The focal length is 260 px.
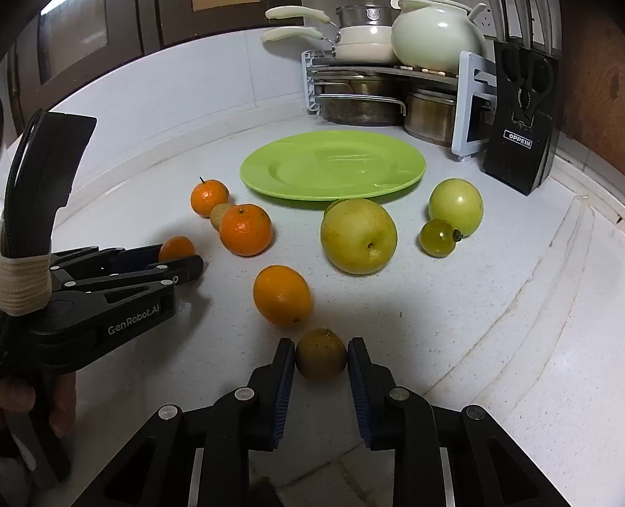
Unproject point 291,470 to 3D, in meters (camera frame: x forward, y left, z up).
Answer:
(0.088, 0.011, -0.100)

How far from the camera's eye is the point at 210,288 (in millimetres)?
180

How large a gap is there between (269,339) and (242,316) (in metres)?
0.026

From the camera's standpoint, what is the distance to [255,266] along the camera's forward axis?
0.191m

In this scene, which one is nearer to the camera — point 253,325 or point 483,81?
point 253,325

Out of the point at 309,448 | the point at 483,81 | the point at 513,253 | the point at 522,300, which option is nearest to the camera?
the point at 309,448

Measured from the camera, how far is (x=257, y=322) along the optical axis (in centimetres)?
15.4

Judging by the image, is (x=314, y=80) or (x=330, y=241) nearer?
(x=330, y=241)

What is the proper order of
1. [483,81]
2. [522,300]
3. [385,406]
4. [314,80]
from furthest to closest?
[314,80] > [483,81] > [522,300] > [385,406]

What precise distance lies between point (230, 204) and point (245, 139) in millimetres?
312

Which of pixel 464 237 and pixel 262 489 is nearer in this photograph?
pixel 262 489

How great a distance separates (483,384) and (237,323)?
153 mm

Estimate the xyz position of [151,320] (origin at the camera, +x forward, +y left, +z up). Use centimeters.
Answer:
(10.0, 7.6, -3.0)

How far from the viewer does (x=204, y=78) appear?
417mm

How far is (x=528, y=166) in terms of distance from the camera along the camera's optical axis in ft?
0.756

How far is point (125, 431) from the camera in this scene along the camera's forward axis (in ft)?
0.320

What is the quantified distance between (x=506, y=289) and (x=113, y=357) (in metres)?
0.296

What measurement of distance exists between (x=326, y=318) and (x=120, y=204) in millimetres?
403

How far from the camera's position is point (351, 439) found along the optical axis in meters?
0.098

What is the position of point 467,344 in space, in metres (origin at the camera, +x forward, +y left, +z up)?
(0.126, -0.091, -0.052)

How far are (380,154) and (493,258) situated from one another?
0.682 feet

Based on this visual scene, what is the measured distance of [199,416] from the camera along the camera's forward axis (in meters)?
0.063

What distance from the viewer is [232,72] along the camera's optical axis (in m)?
0.439
